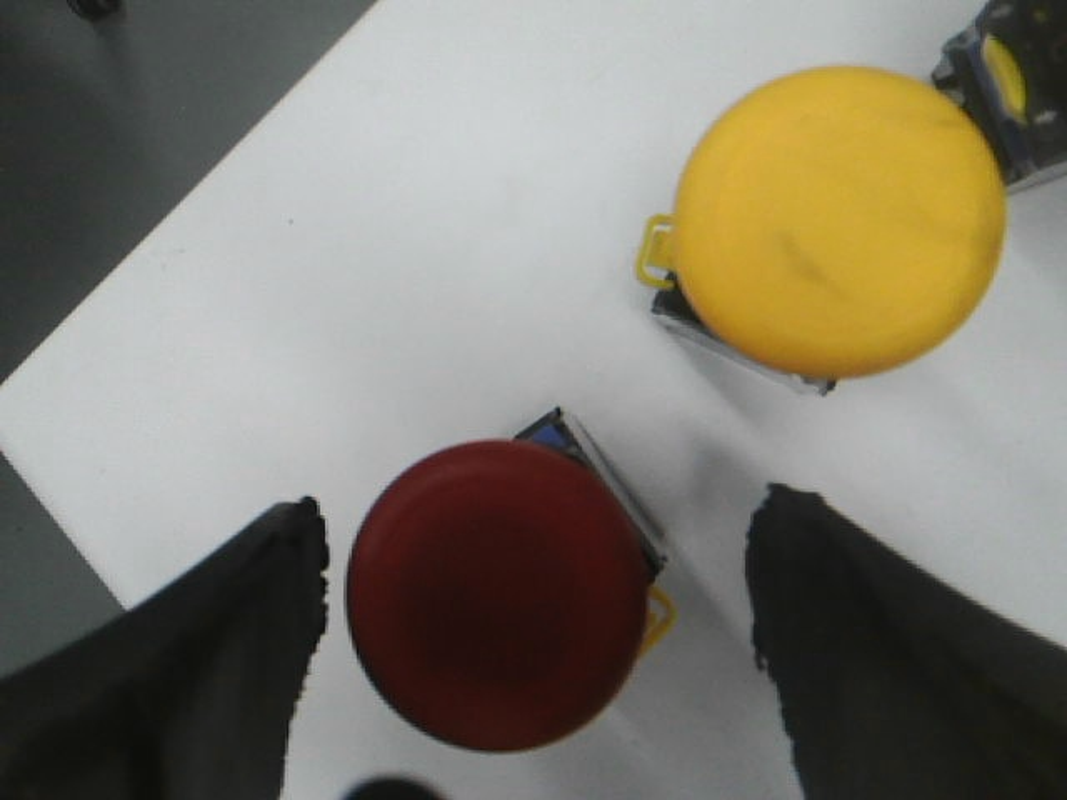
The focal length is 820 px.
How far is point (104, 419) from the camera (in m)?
0.194
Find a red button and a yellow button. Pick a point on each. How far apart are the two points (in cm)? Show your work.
Red button: pixel (497, 574), depth ≈ 10.0 cm
Yellow button: pixel (839, 212), depth ≈ 9.8 cm
Difference across the image ≈ 6.0 cm
Depth difference = 10.0 - 9.8 = 0.2 cm
Straight-line distance = √(difference across the image² + depth difference²) = √(6.0² + 0.2²) = 6.0 cm
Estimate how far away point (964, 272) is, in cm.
9.6
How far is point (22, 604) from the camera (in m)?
1.072
